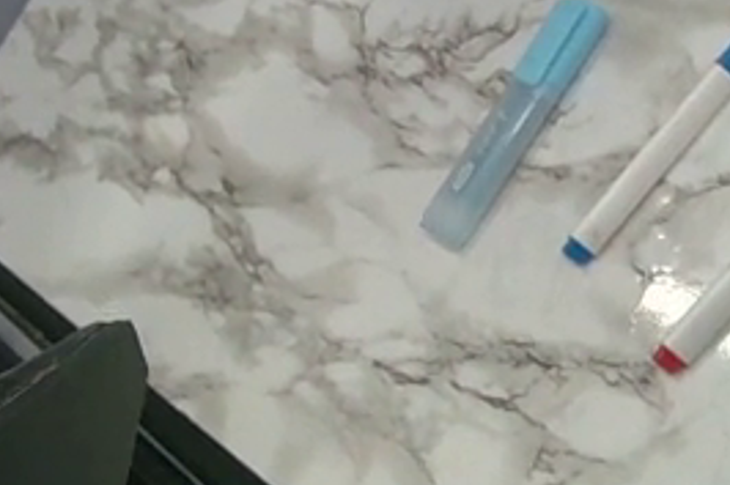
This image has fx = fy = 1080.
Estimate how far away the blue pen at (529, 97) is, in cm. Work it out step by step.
Physical span ≈ 11.8 cm
Opposite edges: (438, 242), (591, 2)
Apparent span = √((591 - 438)² + (242 - 2)²) = 285 px
Depth = focal length × physical span / apparent span = 1080 × 11.8 / 285 = 44.7 cm
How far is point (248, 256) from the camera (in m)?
0.513
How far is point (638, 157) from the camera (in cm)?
41.1
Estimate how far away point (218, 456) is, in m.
0.473
